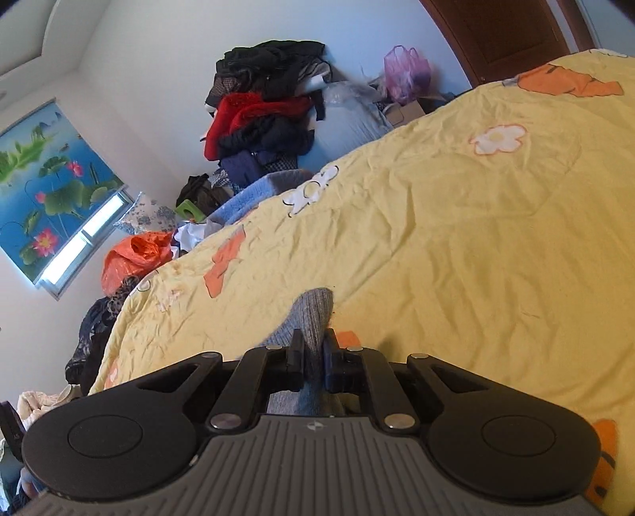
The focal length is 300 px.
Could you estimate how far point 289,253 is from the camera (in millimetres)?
356

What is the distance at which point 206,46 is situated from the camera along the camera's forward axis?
168.1 centimetres

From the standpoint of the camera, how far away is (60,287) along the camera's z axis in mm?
1555

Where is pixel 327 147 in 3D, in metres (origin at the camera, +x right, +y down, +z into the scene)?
(0.071, -0.631, 1.504)

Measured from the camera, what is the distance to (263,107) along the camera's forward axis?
4.530 ft

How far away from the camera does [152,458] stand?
3.9 cm

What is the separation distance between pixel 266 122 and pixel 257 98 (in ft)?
0.588

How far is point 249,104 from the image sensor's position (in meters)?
1.377

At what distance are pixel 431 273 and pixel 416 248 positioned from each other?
33 millimetres

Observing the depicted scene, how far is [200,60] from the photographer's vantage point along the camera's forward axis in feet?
5.798

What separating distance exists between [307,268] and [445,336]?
0.183 metres

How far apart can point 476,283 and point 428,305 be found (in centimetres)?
3.4

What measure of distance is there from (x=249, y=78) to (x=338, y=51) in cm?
67.6

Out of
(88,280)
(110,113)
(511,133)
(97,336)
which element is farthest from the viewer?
(110,113)

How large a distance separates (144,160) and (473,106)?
9.484ft

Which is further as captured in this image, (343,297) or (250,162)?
(250,162)

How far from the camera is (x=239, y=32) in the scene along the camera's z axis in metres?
1.583

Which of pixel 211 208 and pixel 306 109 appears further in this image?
pixel 211 208

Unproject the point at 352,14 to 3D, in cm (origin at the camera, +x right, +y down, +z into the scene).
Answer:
(24.7, -161.6, 138.3)

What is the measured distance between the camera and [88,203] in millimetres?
1866

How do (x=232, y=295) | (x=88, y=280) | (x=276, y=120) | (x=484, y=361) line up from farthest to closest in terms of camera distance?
(x=88, y=280) → (x=276, y=120) → (x=232, y=295) → (x=484, y=361)

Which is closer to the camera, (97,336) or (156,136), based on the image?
(97,336)

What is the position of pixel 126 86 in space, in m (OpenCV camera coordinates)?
(-1.756, -1.670, 1.973)
